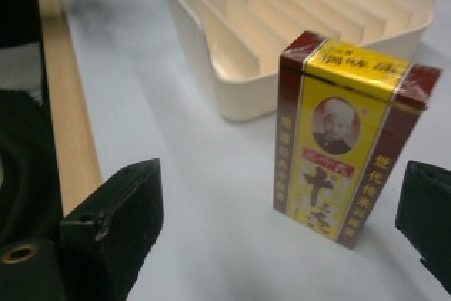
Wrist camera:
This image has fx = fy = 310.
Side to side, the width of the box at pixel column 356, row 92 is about 6 cm.
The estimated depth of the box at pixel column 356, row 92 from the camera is 12 cm.
